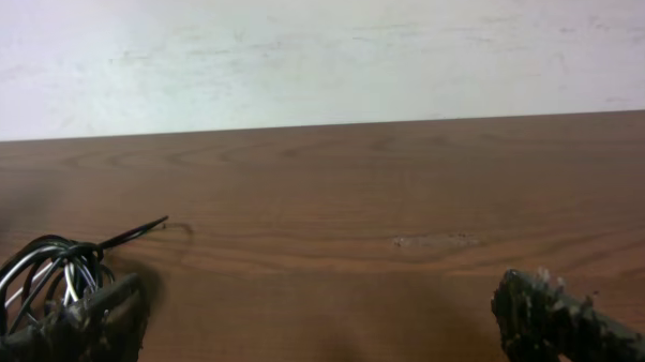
- Can you tell me whether pixel 314,325 or pixel 350,249 is closer to the camera? Tell me briefly.
- Pixel 314,325 is nearer.
- Estimate how far from the lens pixel 521,162 is. Tell me briefly.
- That's 452mm.
- How far from the camera would you say pixel 484,77 is? Tell me briefly.
- 534mm or so.
